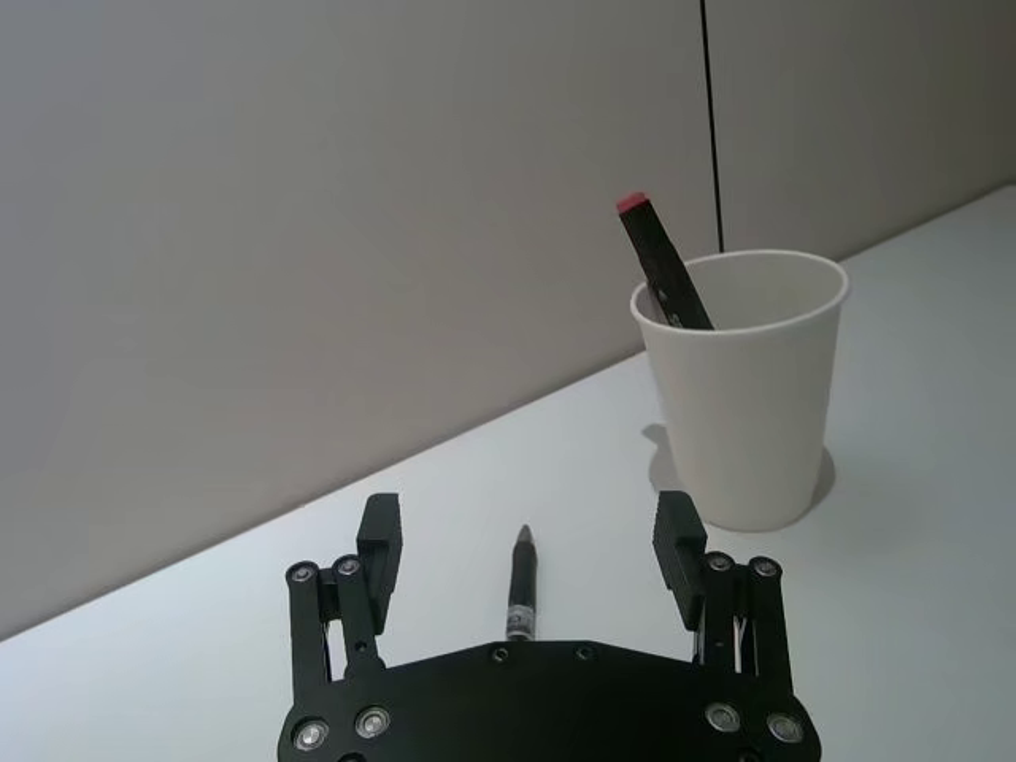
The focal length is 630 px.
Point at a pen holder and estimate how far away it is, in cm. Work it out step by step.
Location: (746, 399)
Edge pixels: (651, 372), (828, 401)
Size in pixels = √((828 - 651)² + (401 - 372)²) = 179 px
Real size ≈ 7.4 cm
Distance = focal length × real size / size in pixels = 630 × 7.4 / 179 = 26.0 cm
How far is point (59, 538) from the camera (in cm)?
35.4
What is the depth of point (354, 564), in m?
0.154
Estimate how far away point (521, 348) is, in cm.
44.2
